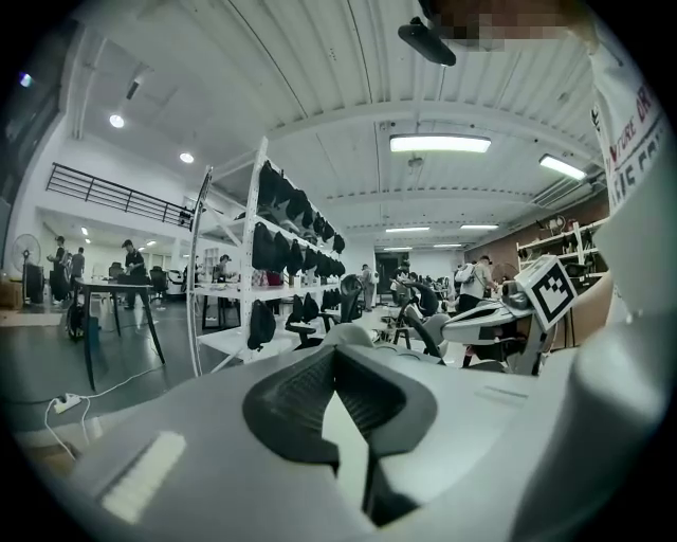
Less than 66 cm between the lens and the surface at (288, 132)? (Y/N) N
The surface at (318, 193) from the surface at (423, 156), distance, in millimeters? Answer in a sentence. Taking depth into account, the surface at (318, 193) and the surface at (423, 156) are 2113 mm apart.
